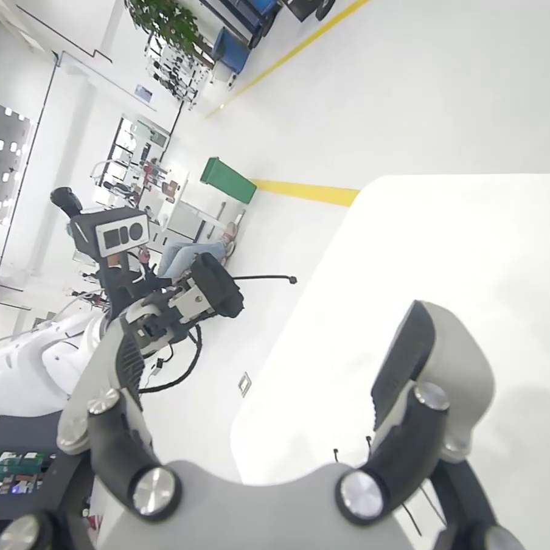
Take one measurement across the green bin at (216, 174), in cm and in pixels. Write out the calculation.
Real span: about 49.4 cm
Opposite edges: (205, 167), (254, 192)
Span in the image = sqrt((254 - 205)^2 + (192 - 167)^2) = 55 px
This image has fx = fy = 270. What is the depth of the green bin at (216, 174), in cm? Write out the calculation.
Depth = focal length * real span / span in the image = 270 * 49.4 / 55 = 242.5 cm
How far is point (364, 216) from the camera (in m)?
0.466
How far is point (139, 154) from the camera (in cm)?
663.9
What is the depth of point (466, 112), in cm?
113.9
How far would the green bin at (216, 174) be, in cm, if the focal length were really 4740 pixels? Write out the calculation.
Depth = focal length * real span / span in the image = 4740 * 49.4 / 55 = 4257.4 cm
